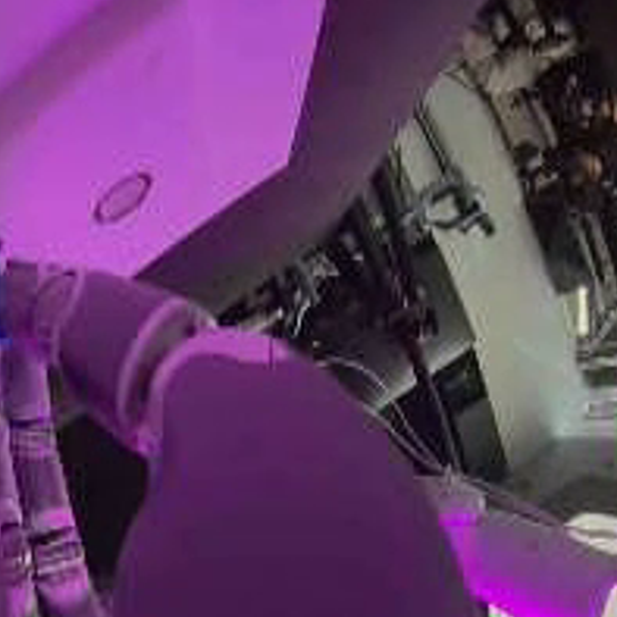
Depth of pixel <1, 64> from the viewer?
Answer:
64 millimeters
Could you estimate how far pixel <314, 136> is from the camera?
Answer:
245 millimeters
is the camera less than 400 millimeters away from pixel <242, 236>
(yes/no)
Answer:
yes
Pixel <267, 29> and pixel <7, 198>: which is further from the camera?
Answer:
pixel <267, 29>
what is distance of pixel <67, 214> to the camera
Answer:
118 millimeters
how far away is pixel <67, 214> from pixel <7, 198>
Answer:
30 millimeters
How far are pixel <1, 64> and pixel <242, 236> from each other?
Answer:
272 millimeters
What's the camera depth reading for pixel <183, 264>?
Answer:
284 millimeters
